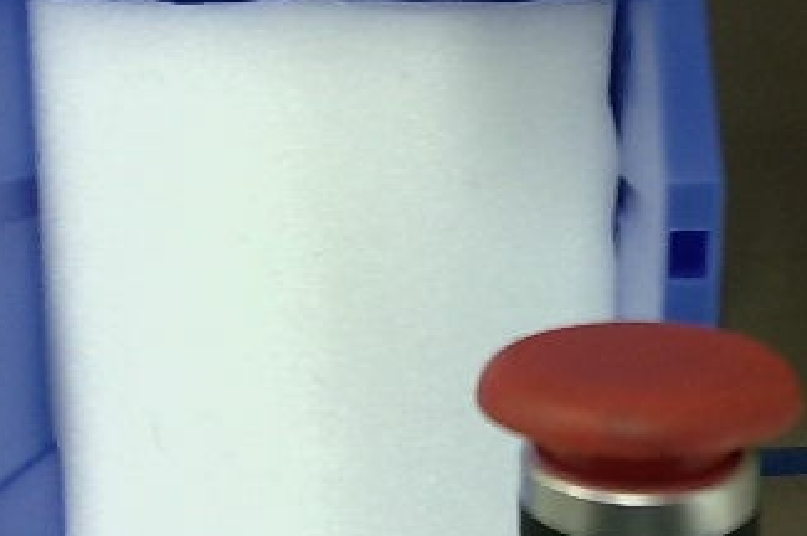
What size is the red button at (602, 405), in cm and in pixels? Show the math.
True size ≈ 3.9 cm
Edge pixels: (482, 405), (803, 405)
Apparent size = 803 − 482 = 321 px
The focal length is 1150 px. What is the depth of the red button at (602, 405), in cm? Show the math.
Distance = focal length × true size ÷ apparent size = 1150 × 3.9 ÷ 321 = 14.0 cm
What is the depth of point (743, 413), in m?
0.136
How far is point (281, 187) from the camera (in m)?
0.341
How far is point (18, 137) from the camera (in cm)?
33.0
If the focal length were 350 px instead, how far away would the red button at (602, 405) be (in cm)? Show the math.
Distance = focal length × true size ÷ apparent size = 350 × 3.9 ÷ 321 = 4.3 cm
